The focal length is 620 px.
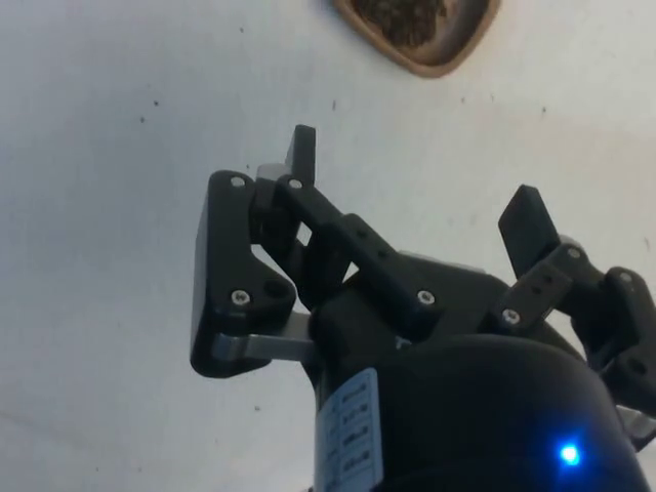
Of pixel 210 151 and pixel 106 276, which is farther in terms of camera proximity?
pixel 106 276

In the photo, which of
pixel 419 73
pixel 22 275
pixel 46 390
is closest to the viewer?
pixel 419 73

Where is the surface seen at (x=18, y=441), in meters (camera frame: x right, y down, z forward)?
(-0.300, 0.178, 0.606)

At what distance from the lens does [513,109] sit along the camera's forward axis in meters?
0.377

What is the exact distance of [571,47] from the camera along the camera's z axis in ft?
1.157

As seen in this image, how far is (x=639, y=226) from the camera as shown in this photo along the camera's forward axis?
1.442 feet

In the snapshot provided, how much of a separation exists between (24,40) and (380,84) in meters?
0.199

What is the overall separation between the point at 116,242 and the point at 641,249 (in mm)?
375

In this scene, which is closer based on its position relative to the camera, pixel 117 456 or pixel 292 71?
pixel 292 71

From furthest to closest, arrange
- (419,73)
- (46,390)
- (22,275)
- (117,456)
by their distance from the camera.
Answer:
(117,456)
(46,390)
(22,275)
(419,73)

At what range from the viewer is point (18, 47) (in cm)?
34.7

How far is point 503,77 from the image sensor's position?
0.363m

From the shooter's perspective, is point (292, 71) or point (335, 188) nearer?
point (292, 71)

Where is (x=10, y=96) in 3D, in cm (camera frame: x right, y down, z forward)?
(-18.6, -9.3, 36.7)

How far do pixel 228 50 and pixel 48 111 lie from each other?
4.57 inches

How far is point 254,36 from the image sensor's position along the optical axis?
1.132ft

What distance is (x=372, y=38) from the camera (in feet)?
1.117

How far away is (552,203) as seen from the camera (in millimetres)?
425

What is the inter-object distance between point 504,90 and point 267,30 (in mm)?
142

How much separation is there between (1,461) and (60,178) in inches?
14.78

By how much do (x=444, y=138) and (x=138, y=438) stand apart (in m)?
0.417

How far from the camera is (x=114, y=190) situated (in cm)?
41.2

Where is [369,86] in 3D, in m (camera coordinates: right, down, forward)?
(0.023, -0.100, 0.366)
